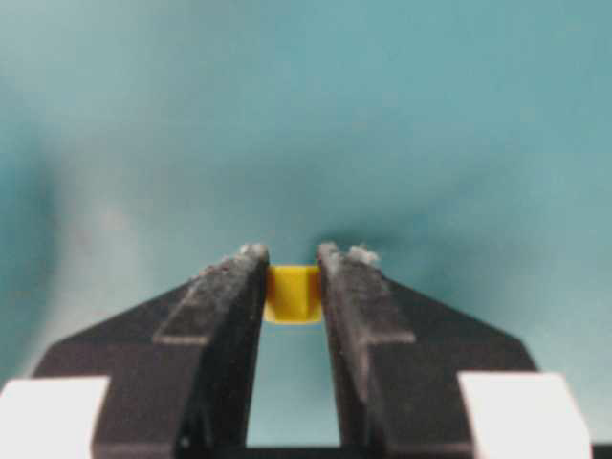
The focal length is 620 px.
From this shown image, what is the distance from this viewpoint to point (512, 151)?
18.3cm

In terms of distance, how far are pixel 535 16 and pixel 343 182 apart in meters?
0.075

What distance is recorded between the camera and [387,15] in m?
0.187

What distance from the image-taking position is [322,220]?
0.188 metres

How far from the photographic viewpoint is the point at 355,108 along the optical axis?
18.8cm

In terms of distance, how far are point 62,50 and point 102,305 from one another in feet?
0.269

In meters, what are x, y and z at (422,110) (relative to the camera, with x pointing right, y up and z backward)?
(0.036, 0.038, -0.186)

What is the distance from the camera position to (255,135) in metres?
0.191

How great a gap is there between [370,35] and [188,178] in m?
0.070

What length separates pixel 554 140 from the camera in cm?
18.2

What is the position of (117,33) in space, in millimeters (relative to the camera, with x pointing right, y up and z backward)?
(-58, 65, -196)

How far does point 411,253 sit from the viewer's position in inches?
7.27

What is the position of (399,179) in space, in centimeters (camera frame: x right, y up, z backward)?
(2.9, 1.8, -18.6)

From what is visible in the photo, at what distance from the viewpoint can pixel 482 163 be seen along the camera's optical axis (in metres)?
0.184

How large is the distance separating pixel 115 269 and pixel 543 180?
0.433 feet

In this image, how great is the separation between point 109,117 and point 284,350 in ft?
0.299

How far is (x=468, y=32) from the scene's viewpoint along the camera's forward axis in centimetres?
18.5
